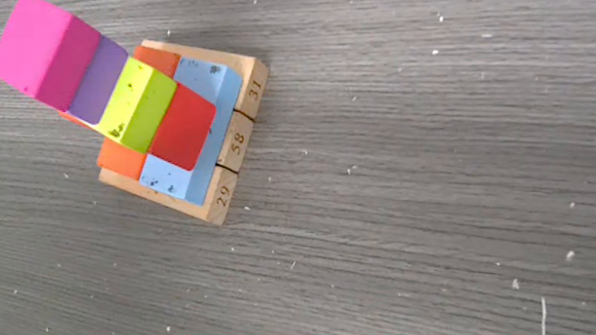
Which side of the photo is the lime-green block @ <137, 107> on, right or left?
left
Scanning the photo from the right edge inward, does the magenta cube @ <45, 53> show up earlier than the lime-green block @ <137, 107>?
no
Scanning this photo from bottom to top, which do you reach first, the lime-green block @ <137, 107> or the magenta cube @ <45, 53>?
the lime-green block
